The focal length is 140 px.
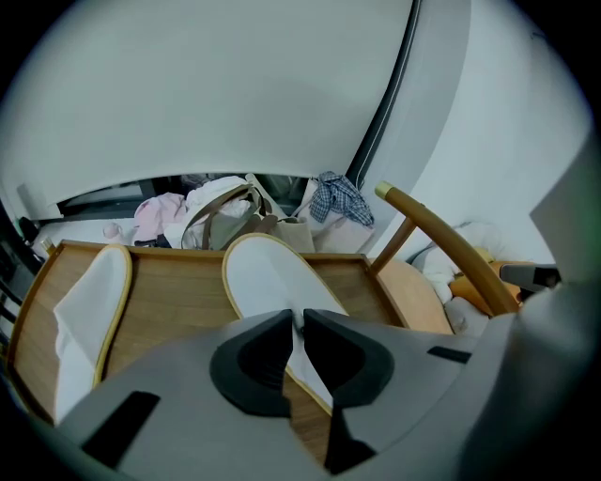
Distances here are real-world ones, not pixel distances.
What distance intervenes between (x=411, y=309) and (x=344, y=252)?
13.97 inches

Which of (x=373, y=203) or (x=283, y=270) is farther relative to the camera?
(x=373, y=203)

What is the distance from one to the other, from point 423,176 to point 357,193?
0.22 meters

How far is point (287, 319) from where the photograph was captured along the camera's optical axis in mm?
90

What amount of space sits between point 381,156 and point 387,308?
0.55 metres

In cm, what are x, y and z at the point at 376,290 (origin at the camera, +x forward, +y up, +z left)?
(20.2, -7.7, -12.5)

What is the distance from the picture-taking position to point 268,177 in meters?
0.74

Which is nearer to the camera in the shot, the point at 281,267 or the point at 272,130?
the point at 281,267

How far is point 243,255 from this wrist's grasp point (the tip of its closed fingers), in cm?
9.1

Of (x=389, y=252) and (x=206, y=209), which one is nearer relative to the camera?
(x=389, y=252)

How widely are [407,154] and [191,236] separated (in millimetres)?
742

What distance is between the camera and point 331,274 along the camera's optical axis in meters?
0.21

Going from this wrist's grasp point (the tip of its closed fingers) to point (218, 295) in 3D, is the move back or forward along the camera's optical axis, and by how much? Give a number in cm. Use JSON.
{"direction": "forward", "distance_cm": 3.8}

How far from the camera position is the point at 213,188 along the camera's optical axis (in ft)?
1.36

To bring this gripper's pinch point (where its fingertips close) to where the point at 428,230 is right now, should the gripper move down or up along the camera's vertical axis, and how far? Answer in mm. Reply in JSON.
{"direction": "up", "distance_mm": 67}

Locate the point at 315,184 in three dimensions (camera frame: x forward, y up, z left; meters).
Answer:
(0.558, 0.239, -0.076)

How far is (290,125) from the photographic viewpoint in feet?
1.33

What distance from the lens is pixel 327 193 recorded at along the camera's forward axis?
0.50 metres

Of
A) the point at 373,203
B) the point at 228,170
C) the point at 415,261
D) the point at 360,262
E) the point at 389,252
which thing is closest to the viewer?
the point at 389,252

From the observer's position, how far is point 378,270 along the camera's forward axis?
220mm

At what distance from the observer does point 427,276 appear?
57.8 cm

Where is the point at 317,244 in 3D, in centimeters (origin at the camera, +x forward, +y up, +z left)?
(56.3, -1.0, -8.1)

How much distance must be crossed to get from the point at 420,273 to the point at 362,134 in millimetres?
709

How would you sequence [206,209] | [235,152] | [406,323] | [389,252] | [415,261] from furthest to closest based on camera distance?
[415,261]
[235,152]
[206,209]
[389,252]
[406,323]

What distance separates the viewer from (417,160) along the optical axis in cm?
32.1

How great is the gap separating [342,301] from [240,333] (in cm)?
15.2

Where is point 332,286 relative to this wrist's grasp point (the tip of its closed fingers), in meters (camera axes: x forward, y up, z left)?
(0.087, -0.010, -0.043)
